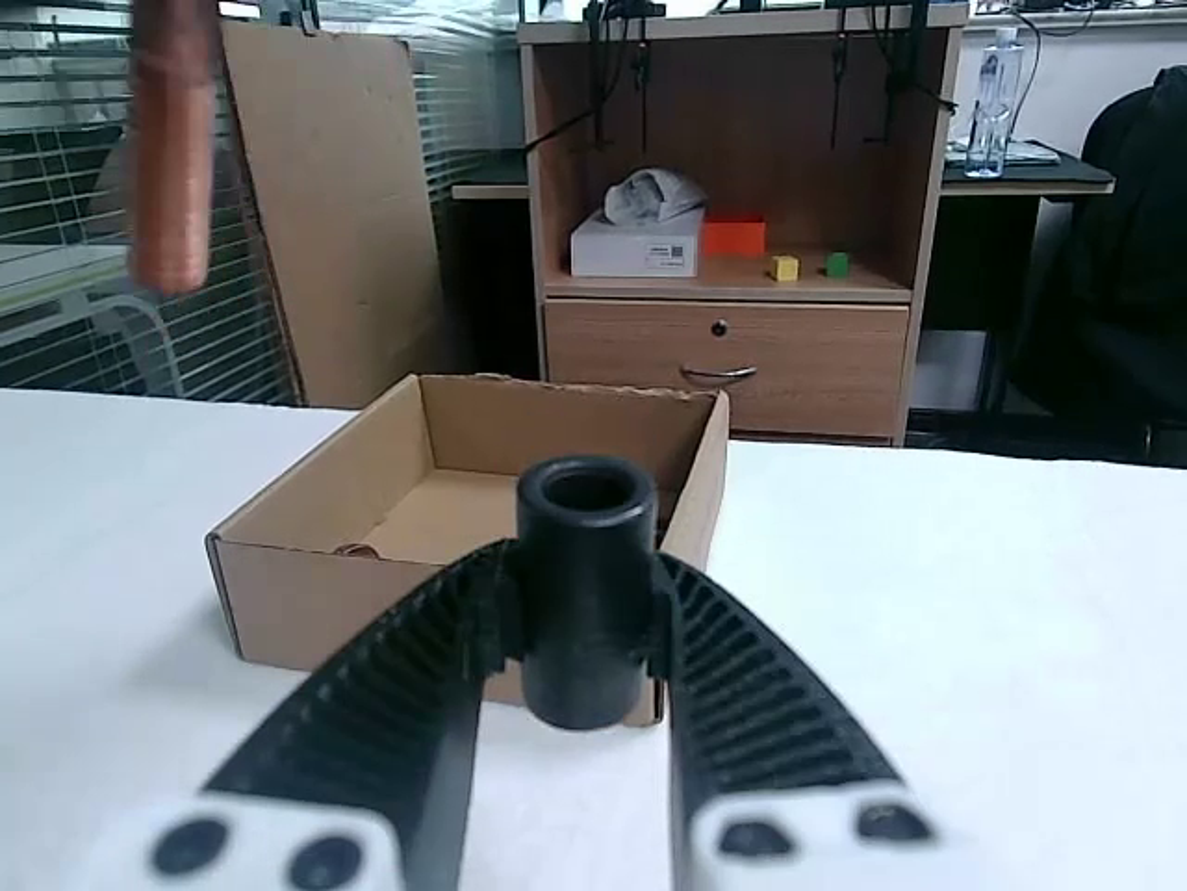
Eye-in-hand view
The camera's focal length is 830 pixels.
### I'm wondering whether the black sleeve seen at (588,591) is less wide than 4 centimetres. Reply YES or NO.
YES

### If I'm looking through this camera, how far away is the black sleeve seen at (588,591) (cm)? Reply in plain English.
Judging by eye, the black sleeve seen at (588,591) is 11.3 centimetres from the camera.

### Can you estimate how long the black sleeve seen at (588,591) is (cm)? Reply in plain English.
The estimated length of the black sleeve seen at (588,591) is 4.1 centimetres.

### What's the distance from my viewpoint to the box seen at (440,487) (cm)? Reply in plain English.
The distance from the camera to the box seen at (440,487) is 41.2 centimetres.

